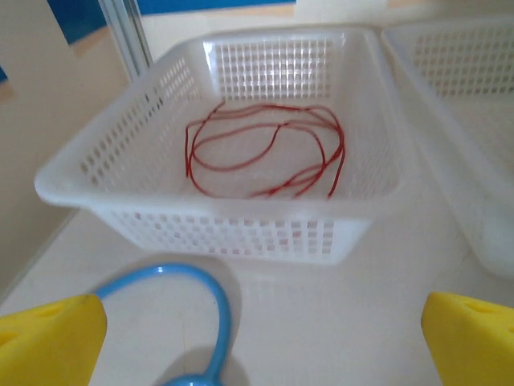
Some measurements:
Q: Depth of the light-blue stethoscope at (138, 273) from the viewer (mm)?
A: Looks like 275 millimeters.
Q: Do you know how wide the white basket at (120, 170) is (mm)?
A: The white basket at (120, 170): about 262 millimeters.
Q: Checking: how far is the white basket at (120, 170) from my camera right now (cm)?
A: Close to 29.1 centimeters.
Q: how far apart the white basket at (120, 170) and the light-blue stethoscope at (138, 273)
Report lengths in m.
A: Somewhere around 0.095 meters.
